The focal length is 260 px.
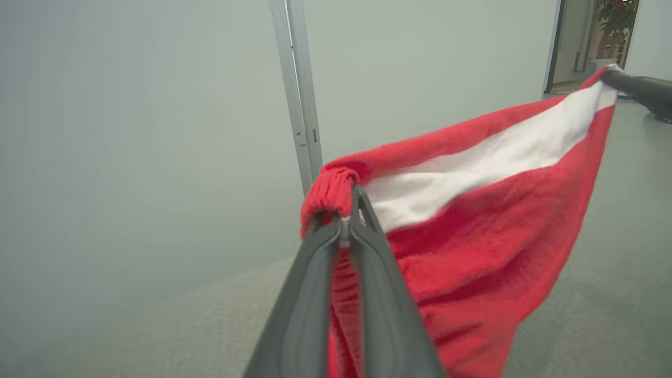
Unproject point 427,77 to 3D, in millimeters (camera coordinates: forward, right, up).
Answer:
(770, 277, 311)

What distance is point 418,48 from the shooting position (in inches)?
28.62

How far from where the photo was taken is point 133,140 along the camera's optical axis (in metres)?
0.532

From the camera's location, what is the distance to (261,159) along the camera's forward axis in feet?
2.141

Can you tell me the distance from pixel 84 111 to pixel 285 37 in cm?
44.0

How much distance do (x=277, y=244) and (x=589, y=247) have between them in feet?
2.208

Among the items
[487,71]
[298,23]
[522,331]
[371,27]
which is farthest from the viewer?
[487,71]

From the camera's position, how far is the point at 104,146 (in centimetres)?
51.4

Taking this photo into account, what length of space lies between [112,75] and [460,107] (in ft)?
3.066

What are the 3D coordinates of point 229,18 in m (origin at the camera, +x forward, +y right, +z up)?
(0.529, -0.223, 0.342)

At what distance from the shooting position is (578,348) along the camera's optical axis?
9.18 inches

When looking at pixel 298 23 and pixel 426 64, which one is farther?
pixel 426 64

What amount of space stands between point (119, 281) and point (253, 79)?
1.934ft

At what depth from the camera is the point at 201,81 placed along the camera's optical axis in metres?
0.547

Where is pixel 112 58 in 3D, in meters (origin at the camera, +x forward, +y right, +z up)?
(0.474, -0.432, 0.238)

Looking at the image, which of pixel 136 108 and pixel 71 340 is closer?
pixel 71 340

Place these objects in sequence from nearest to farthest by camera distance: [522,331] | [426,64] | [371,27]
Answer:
1. [522,331]
2. [371,27]
3. [426,64]

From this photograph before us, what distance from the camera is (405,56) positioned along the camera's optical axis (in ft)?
2.361

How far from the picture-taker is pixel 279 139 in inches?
25.77

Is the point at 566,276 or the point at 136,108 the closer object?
the point at 566,276

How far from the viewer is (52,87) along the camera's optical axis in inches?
17.73

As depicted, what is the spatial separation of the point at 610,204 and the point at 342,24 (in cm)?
68.2

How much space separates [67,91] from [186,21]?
265mm
